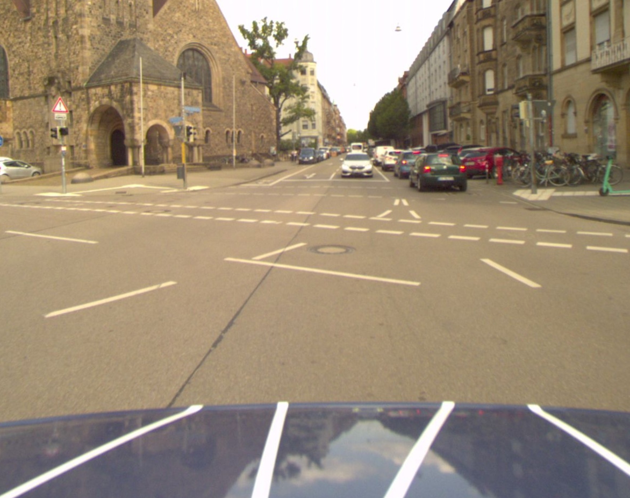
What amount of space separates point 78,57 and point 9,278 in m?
33.7

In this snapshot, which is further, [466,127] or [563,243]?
[466,127]

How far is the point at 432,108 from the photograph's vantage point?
226 feet

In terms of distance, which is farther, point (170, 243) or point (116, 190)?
point (116, 190)

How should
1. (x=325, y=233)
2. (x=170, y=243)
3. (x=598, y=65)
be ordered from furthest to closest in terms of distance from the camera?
(x=598, y=65) → (x=325, y=233) → (x=170, y=243)

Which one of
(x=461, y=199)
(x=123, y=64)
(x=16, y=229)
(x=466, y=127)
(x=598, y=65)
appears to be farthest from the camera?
(x=466, y=127)

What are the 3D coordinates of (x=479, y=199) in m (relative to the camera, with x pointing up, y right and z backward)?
(1.76, 5.54, -17.22)

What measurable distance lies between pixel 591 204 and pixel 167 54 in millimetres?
39086

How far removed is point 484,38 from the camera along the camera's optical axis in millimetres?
39406

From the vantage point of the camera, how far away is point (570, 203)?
15.4 m

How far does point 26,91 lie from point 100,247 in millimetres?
37744

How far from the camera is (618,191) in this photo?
55.9 ft

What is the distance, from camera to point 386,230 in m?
11.1

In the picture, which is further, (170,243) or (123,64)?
(123,64)

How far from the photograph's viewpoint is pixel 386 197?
1879 cm

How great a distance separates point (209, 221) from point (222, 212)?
1.83 meters

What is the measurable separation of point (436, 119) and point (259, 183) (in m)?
46.5

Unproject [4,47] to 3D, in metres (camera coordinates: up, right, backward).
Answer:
(17.67, -27.75, -39.26)

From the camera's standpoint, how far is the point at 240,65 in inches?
2040

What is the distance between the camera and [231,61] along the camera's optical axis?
5042cm

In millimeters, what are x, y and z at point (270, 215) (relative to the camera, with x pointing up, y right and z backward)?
(914, -1265, -13096)

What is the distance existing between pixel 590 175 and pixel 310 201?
34.5ft

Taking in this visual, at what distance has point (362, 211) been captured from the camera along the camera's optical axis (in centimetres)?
1469
